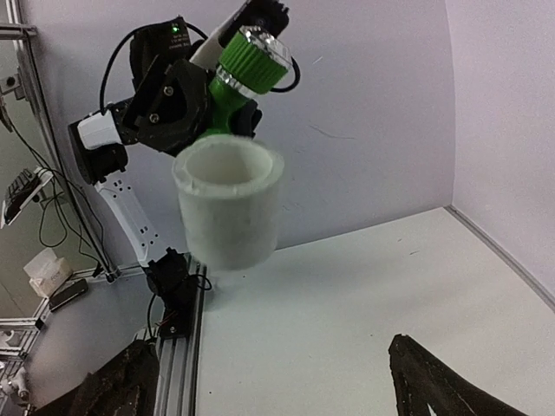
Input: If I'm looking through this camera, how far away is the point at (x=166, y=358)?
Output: 513 mm
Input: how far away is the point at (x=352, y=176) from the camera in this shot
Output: 750 mm
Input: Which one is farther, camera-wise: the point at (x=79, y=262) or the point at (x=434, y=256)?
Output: the point at (x=79, y=262)
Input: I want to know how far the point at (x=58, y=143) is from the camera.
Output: 622 mm
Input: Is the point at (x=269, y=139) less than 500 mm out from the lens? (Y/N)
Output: N
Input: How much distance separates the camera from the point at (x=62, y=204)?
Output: 718 mm
